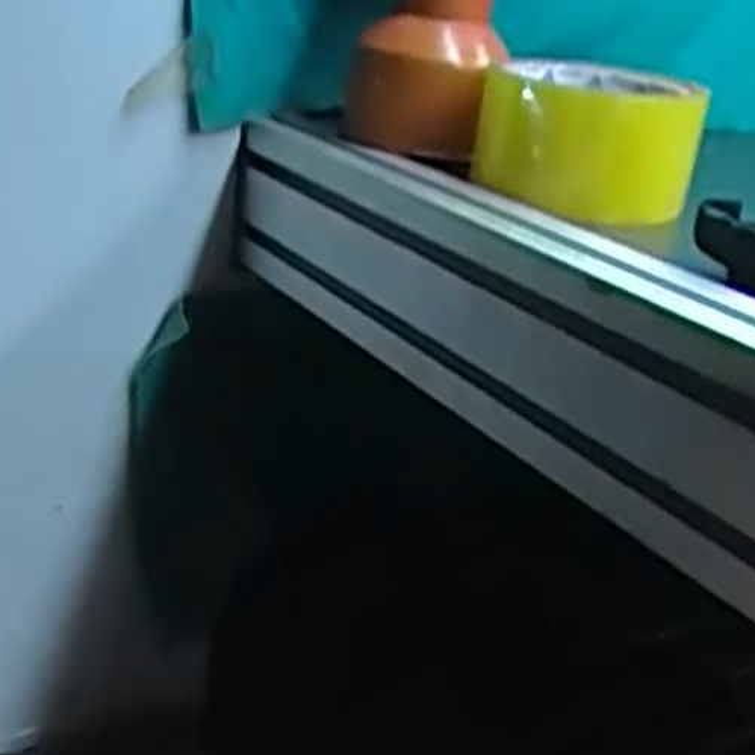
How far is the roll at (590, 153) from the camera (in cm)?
51.6
